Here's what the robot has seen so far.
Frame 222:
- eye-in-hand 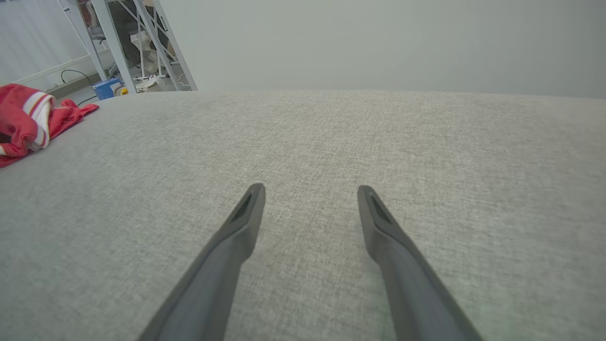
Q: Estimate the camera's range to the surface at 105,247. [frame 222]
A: Around 12.0 cm.
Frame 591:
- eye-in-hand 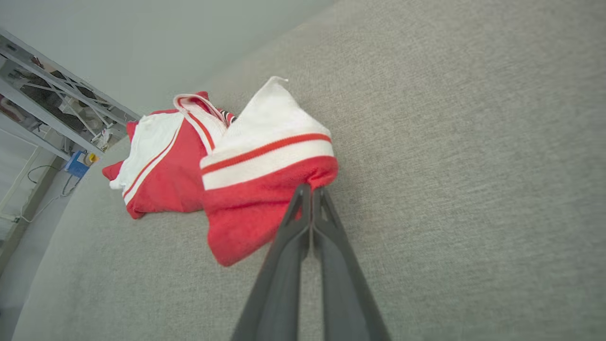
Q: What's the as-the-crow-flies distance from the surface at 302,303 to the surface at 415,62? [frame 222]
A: Best guess: 41.9 cm.
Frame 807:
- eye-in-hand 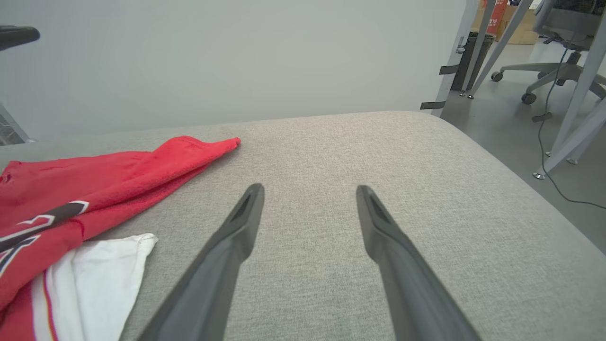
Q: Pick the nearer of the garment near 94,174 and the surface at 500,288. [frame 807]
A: That's the surface at 500,288.
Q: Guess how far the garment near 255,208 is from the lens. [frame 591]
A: It's 13.3 cm away.
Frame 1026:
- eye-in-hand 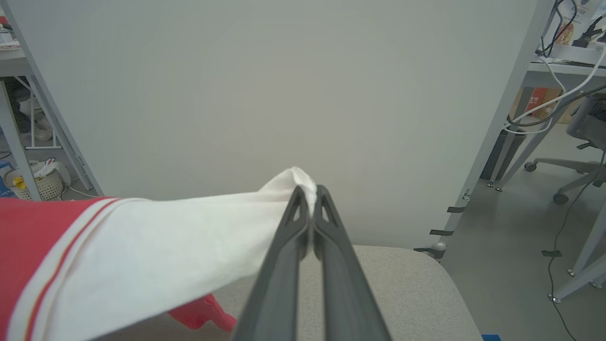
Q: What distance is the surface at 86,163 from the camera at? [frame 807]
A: About 28.4 cm from the camera.
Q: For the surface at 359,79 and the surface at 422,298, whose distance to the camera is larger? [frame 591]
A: The surface at 359,79 is more distant.
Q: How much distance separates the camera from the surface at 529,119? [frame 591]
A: 12.3 cm, roughly.
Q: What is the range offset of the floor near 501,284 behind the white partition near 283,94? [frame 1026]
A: By about 30.9 cm.
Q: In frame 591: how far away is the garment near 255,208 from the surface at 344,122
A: I'd say 9.8 cm.
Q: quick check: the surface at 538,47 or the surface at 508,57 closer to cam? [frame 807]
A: The surface at 508,57 is in front.
